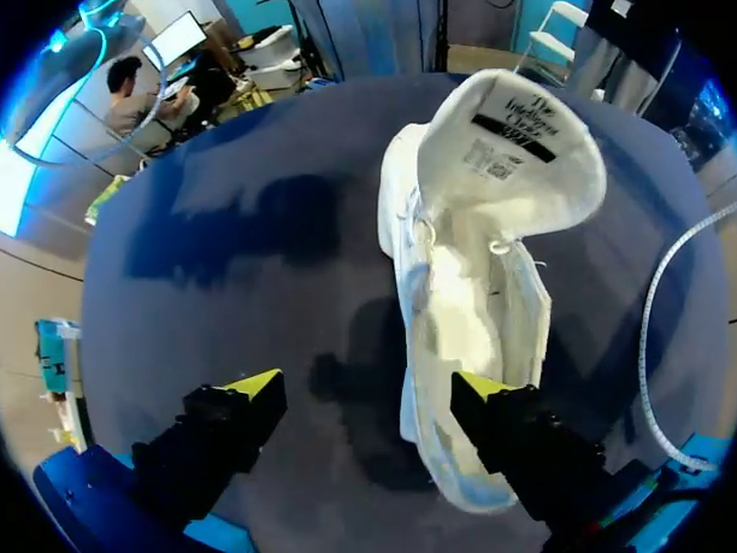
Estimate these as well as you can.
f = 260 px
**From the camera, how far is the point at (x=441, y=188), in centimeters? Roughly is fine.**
11 centimeters or so.

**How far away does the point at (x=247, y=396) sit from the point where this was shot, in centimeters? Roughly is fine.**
7 centimeters or so.

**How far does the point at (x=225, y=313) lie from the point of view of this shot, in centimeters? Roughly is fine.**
Close to 25 centimeters.

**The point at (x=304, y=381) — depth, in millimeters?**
Around 216 millimeters.

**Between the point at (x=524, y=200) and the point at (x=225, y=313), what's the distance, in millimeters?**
283 millimeters or so.

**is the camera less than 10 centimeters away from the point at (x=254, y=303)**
no

